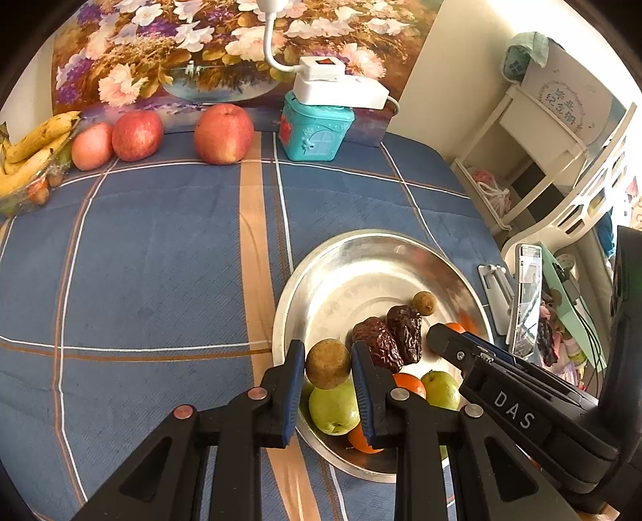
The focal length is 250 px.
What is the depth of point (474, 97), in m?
0.343
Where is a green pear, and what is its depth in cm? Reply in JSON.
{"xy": [333, 409], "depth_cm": 14.2}
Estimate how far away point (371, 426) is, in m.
0.064
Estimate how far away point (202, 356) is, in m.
0.165
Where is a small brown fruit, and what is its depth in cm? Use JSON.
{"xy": [328, 369], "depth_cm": 10.8}
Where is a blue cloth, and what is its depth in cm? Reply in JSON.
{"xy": [161, 261], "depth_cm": 18.2}
